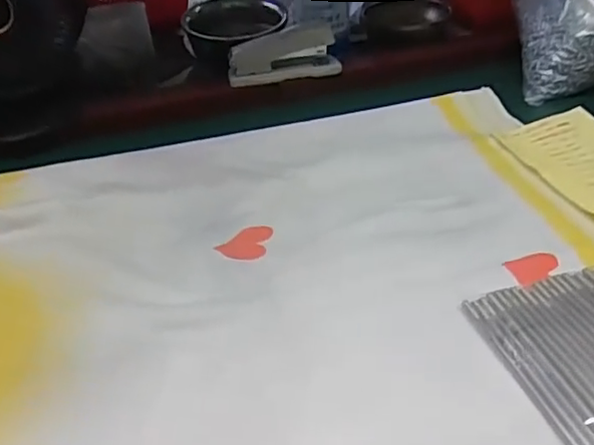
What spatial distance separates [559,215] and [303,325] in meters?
0.22

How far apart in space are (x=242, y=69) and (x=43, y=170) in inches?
9.31

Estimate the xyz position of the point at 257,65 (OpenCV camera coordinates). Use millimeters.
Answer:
(-44, -173, 666)

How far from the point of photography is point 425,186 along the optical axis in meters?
0.52

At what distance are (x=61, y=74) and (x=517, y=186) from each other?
0.46m

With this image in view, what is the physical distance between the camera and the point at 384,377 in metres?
0.37

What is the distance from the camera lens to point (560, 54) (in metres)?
0.64

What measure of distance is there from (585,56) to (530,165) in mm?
179

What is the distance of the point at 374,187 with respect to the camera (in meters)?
0.52

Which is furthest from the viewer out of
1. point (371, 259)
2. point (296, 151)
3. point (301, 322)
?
point (296, 151)

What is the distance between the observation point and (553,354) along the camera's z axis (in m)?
0.36

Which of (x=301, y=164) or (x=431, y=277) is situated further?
(x=301, y=164)

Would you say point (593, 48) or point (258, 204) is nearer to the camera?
point (258, 204)

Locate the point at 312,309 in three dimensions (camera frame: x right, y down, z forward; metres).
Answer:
(0.011, 0.059, 0.413)

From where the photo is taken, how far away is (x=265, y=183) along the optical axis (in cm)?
54.1

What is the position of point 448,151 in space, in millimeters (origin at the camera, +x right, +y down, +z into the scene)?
(139, -65, 556)

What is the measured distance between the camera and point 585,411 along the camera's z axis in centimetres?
32.7

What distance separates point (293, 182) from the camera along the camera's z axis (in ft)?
1.76

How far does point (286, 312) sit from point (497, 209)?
19.6 centimetres

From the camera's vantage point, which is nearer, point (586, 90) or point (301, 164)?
point (301, 164)

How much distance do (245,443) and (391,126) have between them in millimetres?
365

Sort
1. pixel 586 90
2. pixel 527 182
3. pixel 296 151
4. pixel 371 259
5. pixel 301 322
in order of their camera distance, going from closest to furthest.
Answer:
pixel 301 322 → pixel 371 259 → pixel 527 182 → pixel 296 151 → pixel 586 90

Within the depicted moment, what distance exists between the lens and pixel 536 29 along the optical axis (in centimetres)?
65.5
